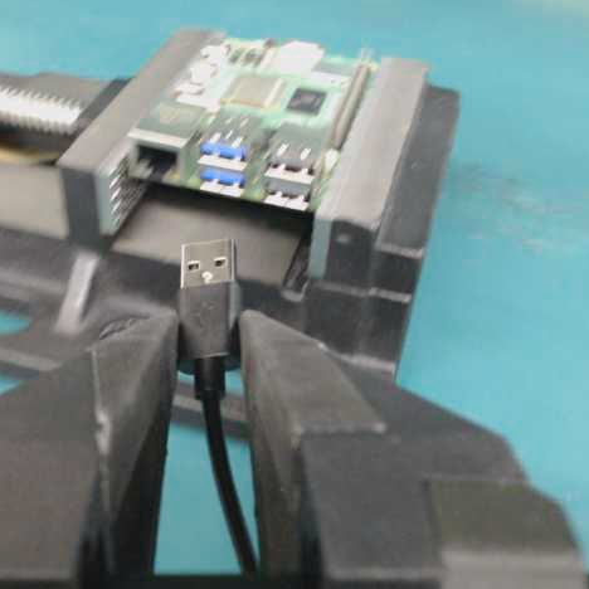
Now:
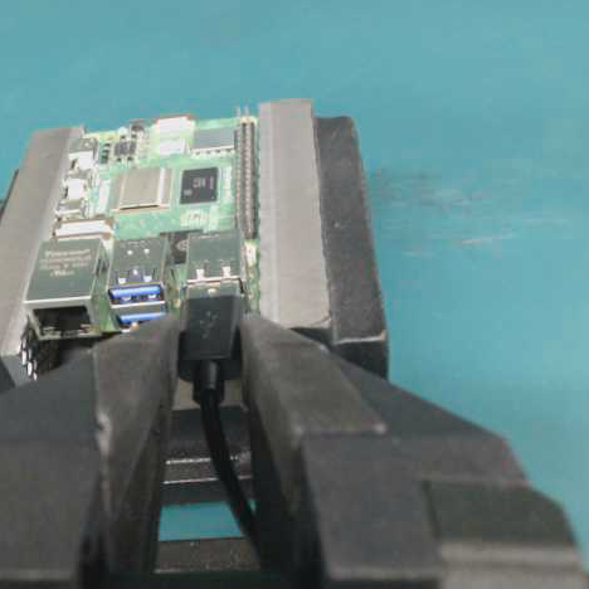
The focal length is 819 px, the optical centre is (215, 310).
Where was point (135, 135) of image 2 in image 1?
[266, 49]
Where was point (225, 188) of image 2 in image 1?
[329, 108]
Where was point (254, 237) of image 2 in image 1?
[339, 148]
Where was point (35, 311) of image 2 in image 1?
[135, 146]
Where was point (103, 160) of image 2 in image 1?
[231, 62]
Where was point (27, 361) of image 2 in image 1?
[115, 186]
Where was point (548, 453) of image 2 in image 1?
[536, 420]
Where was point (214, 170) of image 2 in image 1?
[324, 93]
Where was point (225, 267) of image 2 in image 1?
[305, 151]
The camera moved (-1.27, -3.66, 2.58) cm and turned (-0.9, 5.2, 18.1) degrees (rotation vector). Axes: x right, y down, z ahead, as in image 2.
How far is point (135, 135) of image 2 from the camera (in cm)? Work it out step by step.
In image 1: (266, 49)
Lens distortion: small
Corrected for the turn = (266, 49) rotated by (0.9, -5.2, -18.1) degrees = (107, 43)
Shift in y = 43 - 135 = -92 px
Pixels from centre = 43 - 310 = -267 px
Depth = (focal length * move down - pixels from centre * move ahead) / shift = (819 * (-3.66) - (-267) * 2.58) / (-92) = (-2997.54 - (-688.86)) / (-92) = -2308.68 / (-92) = 25.1 cm
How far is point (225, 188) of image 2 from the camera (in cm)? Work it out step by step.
In image 1: (329, 108)
Lens distortion: small
Corrected for the turn = (329, 108) rotated by (0.9, -5.2, -18.1) degrees = (185, 82)
Shift in y = 82 - 188 = -106 px
Pixels from centre = 82 - 310 = -228 px
Depth = (focal length * move down - pixels from centre * move ahead) / shift = (819 * (-3.66) - (-228) * 2.58) / (-106) = (-2997.54 - (-588.24)) / (-106) = -2409.3 / (-106) = 22.7 cm
